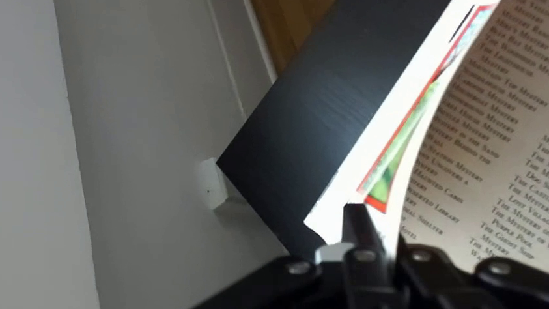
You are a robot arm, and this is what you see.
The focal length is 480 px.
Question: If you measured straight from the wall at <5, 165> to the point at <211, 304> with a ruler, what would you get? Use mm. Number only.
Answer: 329

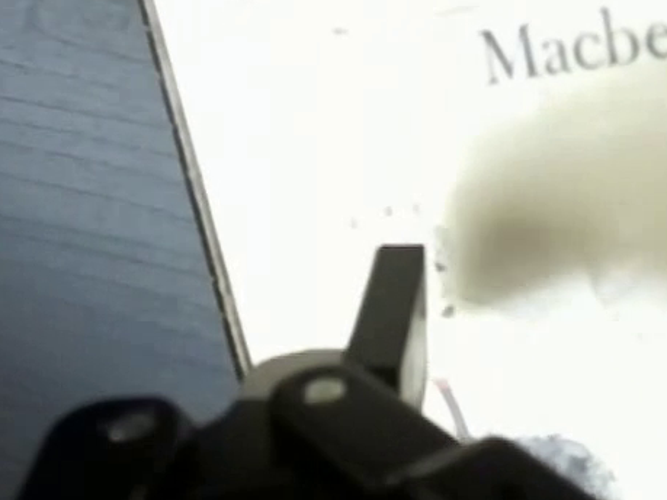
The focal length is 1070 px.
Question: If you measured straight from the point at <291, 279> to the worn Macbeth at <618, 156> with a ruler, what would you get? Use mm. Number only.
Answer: 58

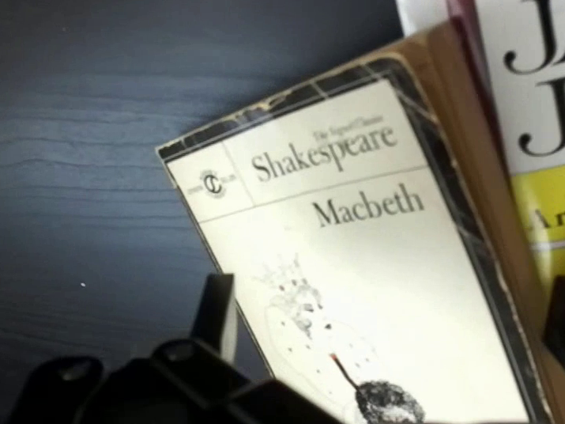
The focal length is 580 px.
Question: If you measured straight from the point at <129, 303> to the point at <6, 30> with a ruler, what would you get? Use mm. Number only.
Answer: 117

